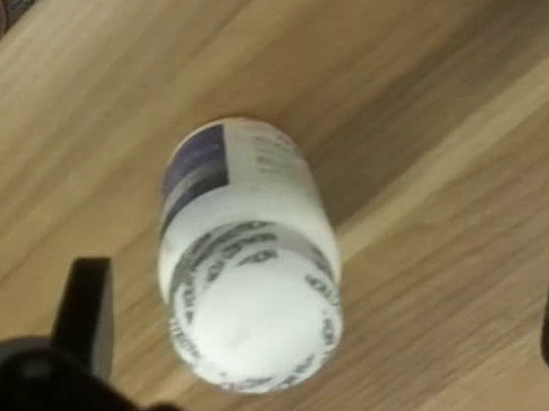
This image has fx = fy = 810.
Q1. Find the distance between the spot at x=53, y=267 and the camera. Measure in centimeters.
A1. It's 26.8 cm away.

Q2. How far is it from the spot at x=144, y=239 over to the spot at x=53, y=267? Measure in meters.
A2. Around 0.033 m, point to point.

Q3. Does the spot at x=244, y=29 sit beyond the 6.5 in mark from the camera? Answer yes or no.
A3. yes

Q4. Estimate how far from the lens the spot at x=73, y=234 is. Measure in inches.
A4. Roughly 10.4 in.

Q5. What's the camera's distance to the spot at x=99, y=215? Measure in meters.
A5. That's 0.262 m.

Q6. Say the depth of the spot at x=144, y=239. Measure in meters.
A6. About 0.267 m from the camera.

